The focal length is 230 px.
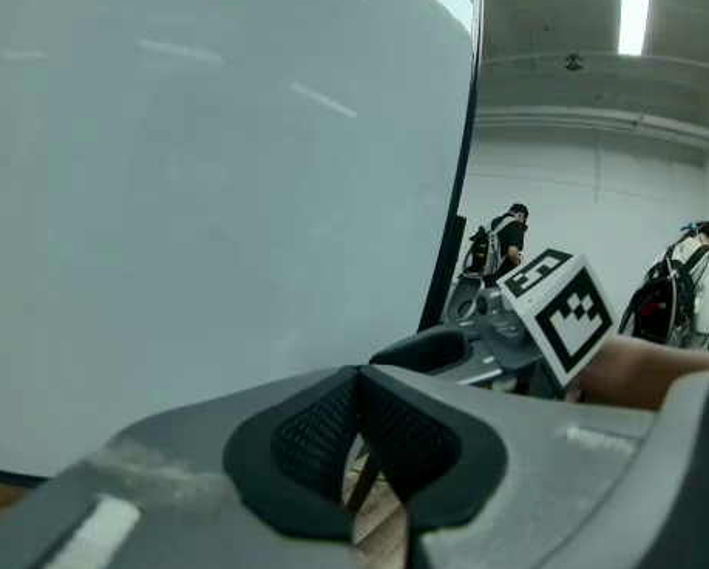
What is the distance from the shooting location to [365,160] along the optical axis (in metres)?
0.197

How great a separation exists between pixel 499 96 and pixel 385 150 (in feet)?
10.872

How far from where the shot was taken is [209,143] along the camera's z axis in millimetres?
117

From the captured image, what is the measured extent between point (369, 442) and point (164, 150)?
19.4 centimetres

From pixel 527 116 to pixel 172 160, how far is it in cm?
335.9

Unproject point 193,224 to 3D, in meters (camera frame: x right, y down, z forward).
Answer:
(-0.106, -0.036, 0.131)

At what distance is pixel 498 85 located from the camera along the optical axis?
1997mm

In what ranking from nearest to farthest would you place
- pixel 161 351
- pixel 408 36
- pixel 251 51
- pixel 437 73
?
pixel 251 51, pixel 161 351, pixel 408 36, pixel 437 73

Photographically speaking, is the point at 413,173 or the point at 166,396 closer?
the point at 166,396

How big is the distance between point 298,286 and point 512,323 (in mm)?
172

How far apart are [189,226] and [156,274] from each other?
0.039 m

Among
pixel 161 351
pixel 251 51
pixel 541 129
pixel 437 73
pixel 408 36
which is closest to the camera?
pixel 251 51

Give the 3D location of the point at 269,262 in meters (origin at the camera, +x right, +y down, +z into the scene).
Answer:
(-0.066, -0.016, 0.175)

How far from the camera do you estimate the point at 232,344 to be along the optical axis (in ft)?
0.583

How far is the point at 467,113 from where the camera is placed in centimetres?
27.4

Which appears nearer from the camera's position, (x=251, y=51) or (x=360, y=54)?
(x=251, y=51)

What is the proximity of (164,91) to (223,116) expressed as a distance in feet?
0.137

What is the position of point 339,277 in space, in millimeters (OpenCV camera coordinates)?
(-15, -6, 225)

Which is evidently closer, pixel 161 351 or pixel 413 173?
pixel 161 351

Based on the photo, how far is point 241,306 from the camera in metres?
0.173

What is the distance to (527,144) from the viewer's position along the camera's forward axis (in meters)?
2.131

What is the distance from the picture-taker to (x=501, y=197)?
8.069ft

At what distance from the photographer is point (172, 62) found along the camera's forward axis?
8.0 cm
